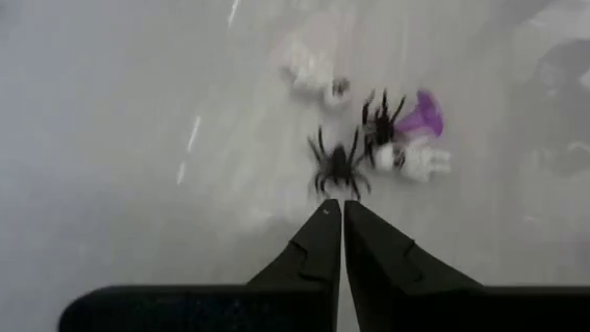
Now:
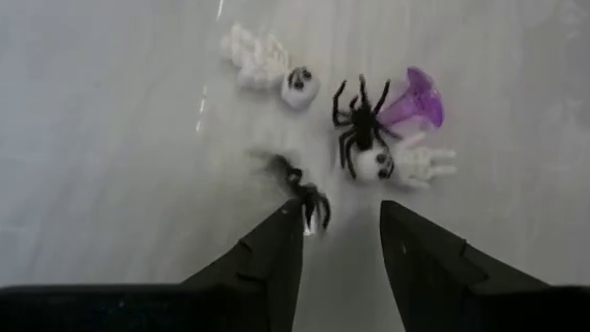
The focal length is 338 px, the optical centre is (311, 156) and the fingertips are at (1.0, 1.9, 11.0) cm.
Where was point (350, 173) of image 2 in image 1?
[370, 164]
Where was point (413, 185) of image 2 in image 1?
[416, 177]
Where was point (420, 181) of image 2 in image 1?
[422, 174]
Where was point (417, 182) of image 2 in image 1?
[420, 175]
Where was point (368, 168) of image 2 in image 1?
[386, 158]
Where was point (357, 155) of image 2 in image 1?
[377, 150]
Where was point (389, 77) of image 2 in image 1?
[405, 94]
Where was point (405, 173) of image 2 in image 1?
[411, 167]
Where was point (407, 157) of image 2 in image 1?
[413, 155]
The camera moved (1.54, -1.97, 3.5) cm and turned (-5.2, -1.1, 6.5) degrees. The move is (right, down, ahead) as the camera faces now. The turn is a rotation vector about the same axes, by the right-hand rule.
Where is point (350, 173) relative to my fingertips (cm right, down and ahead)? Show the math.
In image 1: (370, 164)
Lens distortion: small
Corrected for the turn = (370, 164) rotated by (5.2, 1.1, -6.5) degrees = (376, 126)
Disparity in y = 126 − 173 = -47 px
Pixels from centre = 126 − 156 = -30 px
Depth = (focal length × move down − pixels from centre × move ahead) / disparity = (338 × (-1.97) − (-30) × 3.5) / (-47) = (-665.86 − (-105)) / (-47) = -560.86 / (-47) = 11.9 cm
Right of the camera = (x − centre x) × depth / focal length = (350 − 311) × 11.9 / 338 = 1.4 cm
Down from the camera = (y − centre y) × depth / focal length = (173 − 156) × 11.9 / 338 = 0.6 cm
Offset = (right, down, depth) − fingertips = (1.4, 0.6, 11.9) − (1.0, 1.9, 11.0) = (0.4, -1.3, 0.9) cm
Is that point where the fingertips would close? maybe
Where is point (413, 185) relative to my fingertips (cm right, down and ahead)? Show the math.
In image 1: (416, 177)
Lens distortion: small
Corrected for the turn = (416, 177) rotated by (5.2, 1.1, -6.5) degrees = (423, 134)
Disparity in y = 134 − 185 = -51 px
Pixels from centre = 134 − 156 = -22 px
Depth = (focal length × move down − pixels from centre × move ahead) / disparity = (338 × (-1.97) − (-22) × 3.5) / (-51) = (-665.86 − (-77)) / (-51) = -588.86 / (-51) = 11.5 cm
Right of the camera = (x − centre x) × depth / focal length = (413 − 311) × 11.5 / 338 = 3.5 cm
Down from the camera = (y − centre y) × depth / focal length = (185 − 156) × 11.5 / 338 = 1.0 cm
Offset = (right, down, depth) − fingertips = (3.5, 1.0, 11.5) − (1.0, 1.9, 11.0) = (2.5, -0.9, 0.5) cm
Is that point where the fingertips would close? maybe
